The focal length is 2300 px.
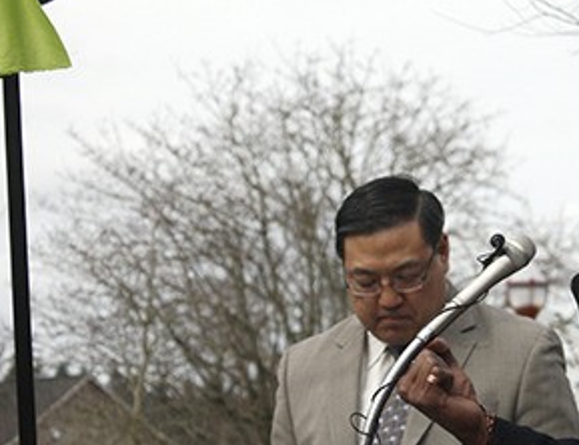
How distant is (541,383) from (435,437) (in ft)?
0.86

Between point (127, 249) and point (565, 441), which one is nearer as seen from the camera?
point (565, 441)

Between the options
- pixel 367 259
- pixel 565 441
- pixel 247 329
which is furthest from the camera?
pixel 247 329

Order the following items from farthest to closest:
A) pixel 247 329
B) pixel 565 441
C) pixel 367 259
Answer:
pixel 247 329, pixel 367 259, pixel 565 441

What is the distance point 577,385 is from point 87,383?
13.1 m

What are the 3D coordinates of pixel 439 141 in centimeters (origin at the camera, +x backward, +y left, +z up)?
(-2898, -189, 102)

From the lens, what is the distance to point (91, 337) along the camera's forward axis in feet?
101

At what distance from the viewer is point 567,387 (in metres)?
5.13

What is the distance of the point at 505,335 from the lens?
5074mm

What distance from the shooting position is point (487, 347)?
199 inches

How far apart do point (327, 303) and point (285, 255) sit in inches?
35.2

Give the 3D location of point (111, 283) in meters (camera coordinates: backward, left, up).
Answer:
(-30.08, 2.32, -0.80)

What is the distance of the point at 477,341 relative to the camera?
5.10 metres

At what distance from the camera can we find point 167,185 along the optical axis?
97.8ft

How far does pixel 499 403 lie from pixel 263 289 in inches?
953

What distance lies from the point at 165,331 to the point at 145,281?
70 cm

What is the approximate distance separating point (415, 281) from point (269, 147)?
2440 cm

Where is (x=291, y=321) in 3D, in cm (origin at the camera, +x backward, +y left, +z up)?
(-2903, -3, -125)

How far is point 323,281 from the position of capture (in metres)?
28.9

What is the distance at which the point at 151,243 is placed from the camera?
3000 centimetres

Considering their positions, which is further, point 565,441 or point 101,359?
point 101,359

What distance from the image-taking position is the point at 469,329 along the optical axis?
5140 mm

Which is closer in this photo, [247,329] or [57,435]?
[247,329]
